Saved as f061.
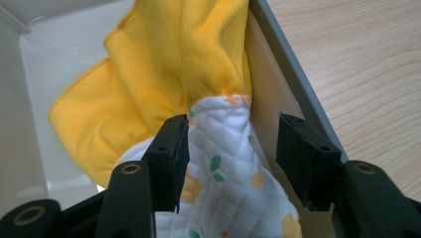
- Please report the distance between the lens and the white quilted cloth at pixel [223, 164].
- 10.3 centimetres
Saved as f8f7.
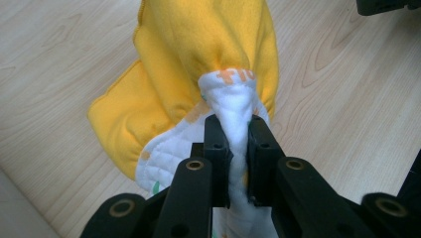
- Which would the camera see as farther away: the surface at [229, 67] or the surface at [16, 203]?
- the surface at [16, 203]
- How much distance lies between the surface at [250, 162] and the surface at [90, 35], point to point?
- 26.7 centimetres
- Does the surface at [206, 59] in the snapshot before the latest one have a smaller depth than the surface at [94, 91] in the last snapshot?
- yes
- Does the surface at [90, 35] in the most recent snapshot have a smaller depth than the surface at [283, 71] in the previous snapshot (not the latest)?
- no
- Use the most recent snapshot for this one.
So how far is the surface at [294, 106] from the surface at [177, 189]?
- 20.6 centimetres
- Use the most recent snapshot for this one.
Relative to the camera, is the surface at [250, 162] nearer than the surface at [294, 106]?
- yes
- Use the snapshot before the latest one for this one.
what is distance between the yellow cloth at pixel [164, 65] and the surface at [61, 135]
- 9.8 centimetres
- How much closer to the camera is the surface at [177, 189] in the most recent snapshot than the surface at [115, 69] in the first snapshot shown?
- 9.5 centimetres
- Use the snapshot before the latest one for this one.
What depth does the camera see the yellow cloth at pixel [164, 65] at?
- 12.3 centimetres
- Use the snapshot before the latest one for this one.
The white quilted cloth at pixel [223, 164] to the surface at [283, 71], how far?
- 6.1 centimetres
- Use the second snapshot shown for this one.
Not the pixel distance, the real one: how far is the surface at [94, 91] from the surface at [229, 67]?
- 20.2 centimetres
